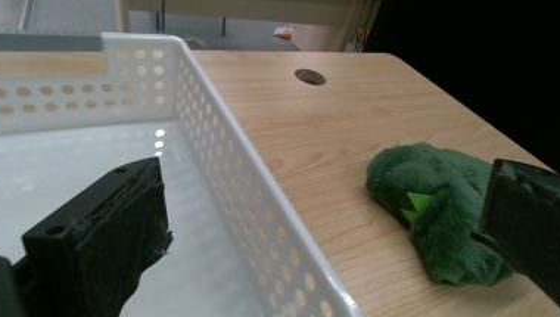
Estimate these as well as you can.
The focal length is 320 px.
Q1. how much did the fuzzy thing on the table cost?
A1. can't tell from the photo

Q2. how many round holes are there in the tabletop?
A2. one

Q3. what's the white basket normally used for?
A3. holding or storing things

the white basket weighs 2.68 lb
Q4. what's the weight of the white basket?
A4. the white basket weighs 2.68 lb.

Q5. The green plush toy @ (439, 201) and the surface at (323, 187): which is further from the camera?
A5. surface at (323, 187)

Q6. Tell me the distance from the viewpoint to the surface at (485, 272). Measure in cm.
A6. 23.1

